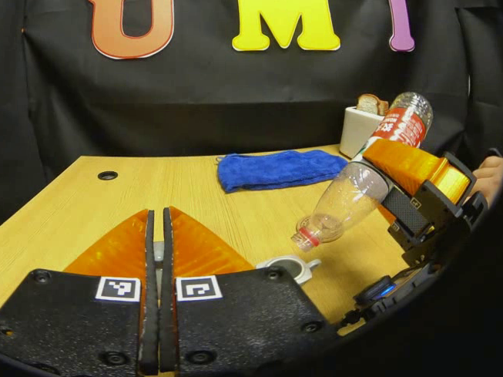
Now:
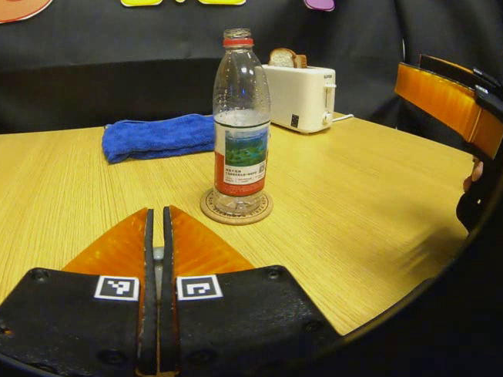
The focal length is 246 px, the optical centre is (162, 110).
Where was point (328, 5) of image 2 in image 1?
[409, 45]
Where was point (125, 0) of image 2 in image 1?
[236, 44]
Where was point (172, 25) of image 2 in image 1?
[277, 69]
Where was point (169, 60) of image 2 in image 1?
[274, 102]
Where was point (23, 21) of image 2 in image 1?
[144, 58]
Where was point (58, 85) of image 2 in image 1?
[177, 119]
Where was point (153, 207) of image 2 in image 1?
[262, 232]
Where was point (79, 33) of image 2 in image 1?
[197, 74]
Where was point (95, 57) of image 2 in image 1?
[211, 97]
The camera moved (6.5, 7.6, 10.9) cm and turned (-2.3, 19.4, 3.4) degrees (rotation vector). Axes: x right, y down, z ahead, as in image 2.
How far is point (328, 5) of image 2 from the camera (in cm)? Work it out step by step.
In image 1: (409, 45)
Lens distortion: too large to triangulate
Depth by eye ~ 59.8 cm
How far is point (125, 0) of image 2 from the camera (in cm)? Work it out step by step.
In image 1: (236, 44)
Lens distortion: too large to triangulate
Depth by eye ~ 56.0 cm
